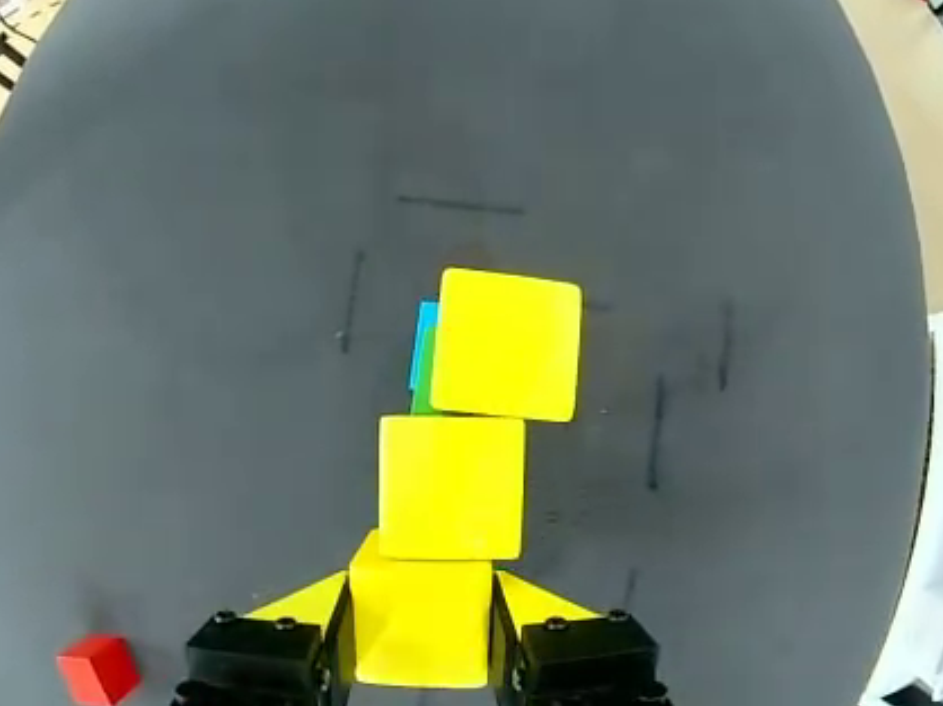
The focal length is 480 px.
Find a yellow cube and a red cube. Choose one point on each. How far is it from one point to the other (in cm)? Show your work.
Yellow cube: pixel (506, 337), depth ≈ 9.8 cm
Red cube: pixel (100, 675), depth ≈ 16.1 cm
Gap in the image plane ≈ 23.1 cm
Depth gap = 16.1 - 9.8 = 6.3 cm
Straight-line distance = √(gap in the image plane² + depth gap²) = √(23.1² + 6.3²) = 23.9 cm
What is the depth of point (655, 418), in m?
0.182
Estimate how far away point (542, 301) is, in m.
0.098
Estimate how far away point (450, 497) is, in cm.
9.8
